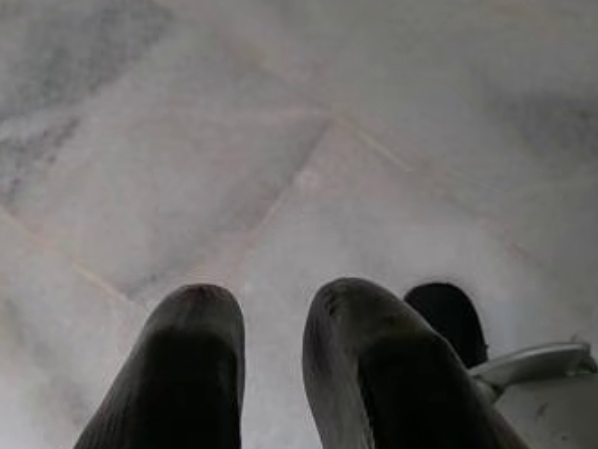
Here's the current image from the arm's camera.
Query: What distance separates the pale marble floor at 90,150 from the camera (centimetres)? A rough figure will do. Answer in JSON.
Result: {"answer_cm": 69}
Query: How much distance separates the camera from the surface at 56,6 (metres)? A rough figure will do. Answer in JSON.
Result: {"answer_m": 0.71}
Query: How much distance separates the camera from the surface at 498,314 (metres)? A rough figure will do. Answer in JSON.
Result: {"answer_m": 0.65}
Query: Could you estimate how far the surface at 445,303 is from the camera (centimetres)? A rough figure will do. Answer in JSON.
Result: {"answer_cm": 64}
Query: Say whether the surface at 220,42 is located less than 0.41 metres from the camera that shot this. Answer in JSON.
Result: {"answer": false}
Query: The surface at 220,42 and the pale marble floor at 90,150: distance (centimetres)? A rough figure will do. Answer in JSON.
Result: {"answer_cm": 16}
